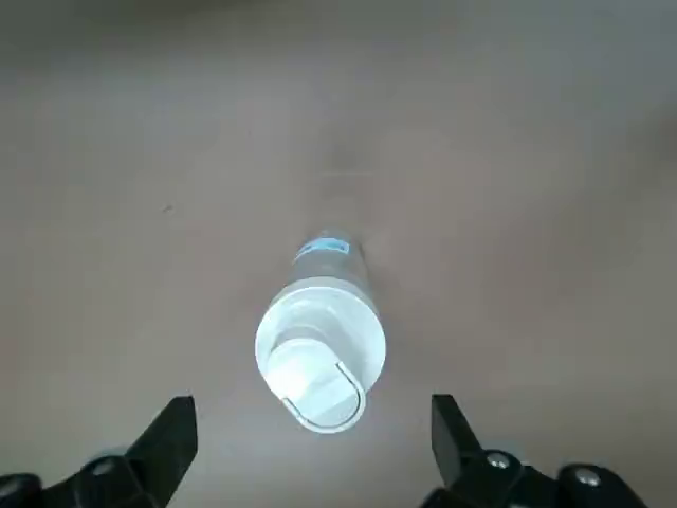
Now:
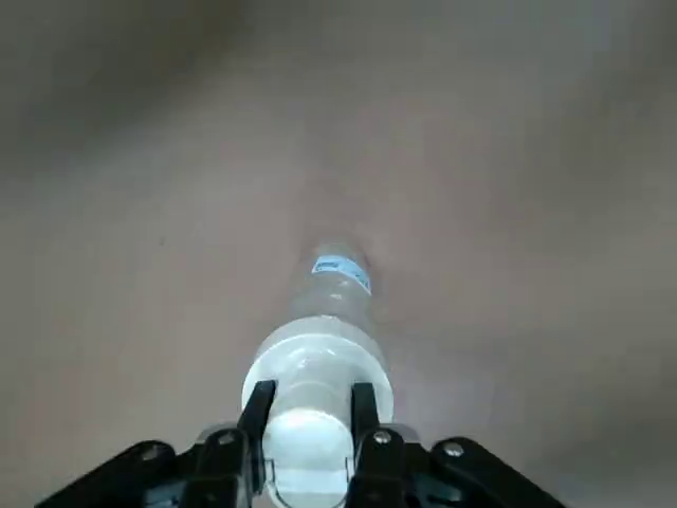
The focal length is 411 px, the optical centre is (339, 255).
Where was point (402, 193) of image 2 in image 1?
[408, 235]
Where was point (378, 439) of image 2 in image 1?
on the gripper
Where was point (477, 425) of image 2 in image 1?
[400, 465]
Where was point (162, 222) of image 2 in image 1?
[183, 184]
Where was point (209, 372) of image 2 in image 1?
[174, 336]
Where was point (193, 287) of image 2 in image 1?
[189, 252]
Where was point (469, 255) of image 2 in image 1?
[446, 310]
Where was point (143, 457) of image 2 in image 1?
on the gripper
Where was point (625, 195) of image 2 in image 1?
[592, 304]
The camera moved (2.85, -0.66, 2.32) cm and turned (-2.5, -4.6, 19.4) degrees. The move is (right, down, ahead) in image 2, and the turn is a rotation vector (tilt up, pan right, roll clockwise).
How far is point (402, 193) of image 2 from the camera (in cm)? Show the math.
Same point in image 1: (408, 235)
Lens distortion: small
Corrected for the turn = (408, 235) rotated by (2.5, 4.6, -19.4) degrees = (428, 189)
Shift in x = 428 - 402 = 26 px
Pixels from centre = 428 - 339 = 89 px
Depth = (focal length * move right - pixels from centre * move ahead) / shift = (411 * 2.85 - 89 * 2.32) / 26 = (1171.35 - 206.48) / 26 = 964.87 / 26 = 37.1 cm
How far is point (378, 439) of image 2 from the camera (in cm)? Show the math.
Same point in image 1: it moves with the camera, so can't triangulate
Depth ~ 10.7 cm
